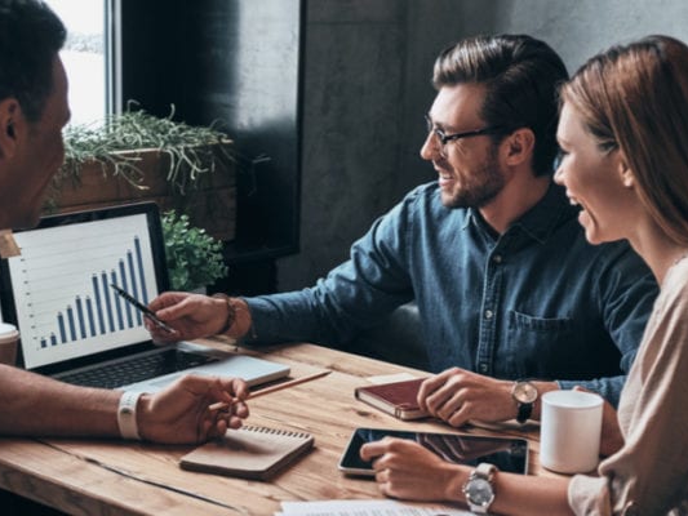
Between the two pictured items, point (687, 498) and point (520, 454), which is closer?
point (687, 498)

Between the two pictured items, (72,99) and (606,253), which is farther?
(72,99)

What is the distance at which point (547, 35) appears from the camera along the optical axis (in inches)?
132

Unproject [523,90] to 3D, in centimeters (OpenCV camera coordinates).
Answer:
(35, -32, 233)

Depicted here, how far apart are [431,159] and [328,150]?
1.07 metres

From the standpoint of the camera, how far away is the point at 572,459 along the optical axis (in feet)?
5.70

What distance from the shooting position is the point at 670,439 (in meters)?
1.46

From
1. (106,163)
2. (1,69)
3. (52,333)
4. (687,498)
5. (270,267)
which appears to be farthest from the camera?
(270,267)

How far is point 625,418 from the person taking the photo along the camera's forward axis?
159 cm

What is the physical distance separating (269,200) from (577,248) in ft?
4.05

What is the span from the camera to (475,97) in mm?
2325

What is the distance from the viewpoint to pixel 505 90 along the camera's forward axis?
2.32 meters

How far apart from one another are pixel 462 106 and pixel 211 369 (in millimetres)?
707

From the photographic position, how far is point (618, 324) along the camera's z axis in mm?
2156

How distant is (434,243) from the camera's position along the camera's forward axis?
8.11ft

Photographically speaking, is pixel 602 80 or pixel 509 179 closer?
pixel 602 80

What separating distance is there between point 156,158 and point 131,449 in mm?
1262

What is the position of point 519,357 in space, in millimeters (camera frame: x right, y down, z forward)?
(333, 190, 2278)

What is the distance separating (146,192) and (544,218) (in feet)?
3.48

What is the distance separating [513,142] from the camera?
2.33 m

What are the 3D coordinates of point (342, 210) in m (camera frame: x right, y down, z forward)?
(0.00, -0.14, 3.56)

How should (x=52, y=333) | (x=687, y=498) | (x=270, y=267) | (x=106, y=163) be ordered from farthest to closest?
(x=270, y=267) > (x=106, y=163) > (x=52, y=333) > (x=687, y=498)

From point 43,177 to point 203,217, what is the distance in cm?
177
